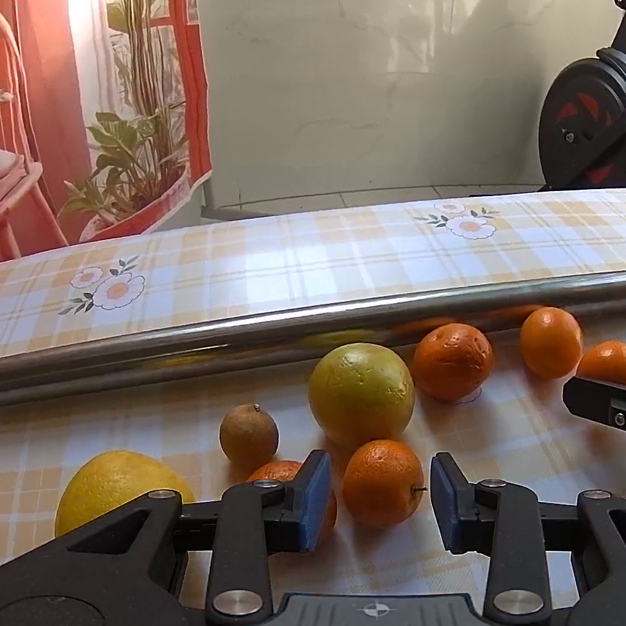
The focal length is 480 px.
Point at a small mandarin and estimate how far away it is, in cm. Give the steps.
Position in the image: (382, 481)
Opposite edges: (383, 439), (383, 528)
Size in the image = 528 − 439 = 89 px
Actual size ≈ 3.5 cm
Distance from the camera = focal length × actual size ÷ size in the image = 480 × 3.5 ÷ 89 = 18.9 cm
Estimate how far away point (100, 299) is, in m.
0.285
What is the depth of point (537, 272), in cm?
32.4
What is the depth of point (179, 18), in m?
0.743
